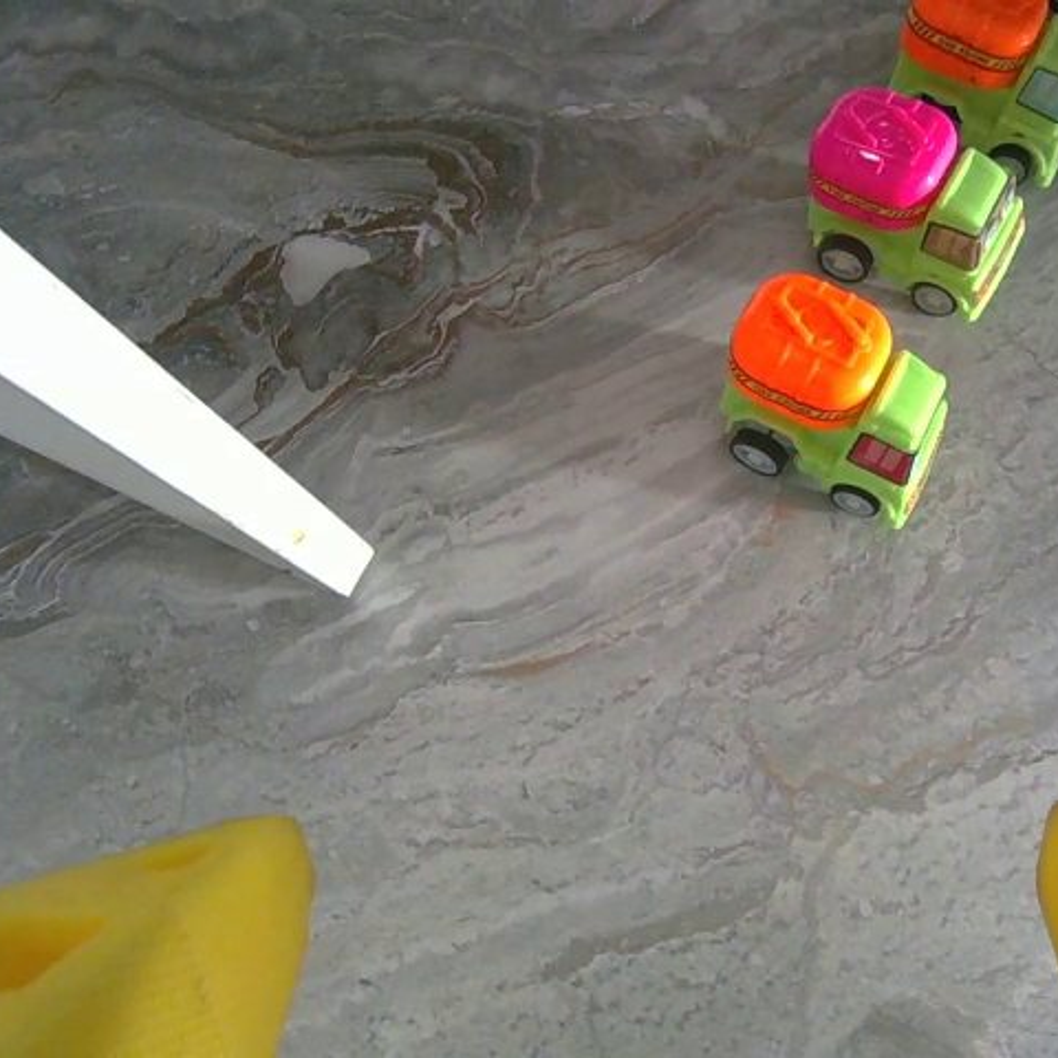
> Does the white shelf leg or the magenta-topped truck at [911, 201] sit farther from the camera?
The magenta-topped truck
> Please, the length of the magenta-topped truck at [911, 201]? Report lengths in metres.
0.052 m
> Please tell me the depth of the orange-topped truck at [834, 395] as seen from the camera. Report lengths in metres.
0.163 m
> What is the true 3D distance from the magenta-topped truck at [911, 201] to the orange-topped truck at [834, 395]? Report lengths in metres.
0.052 m
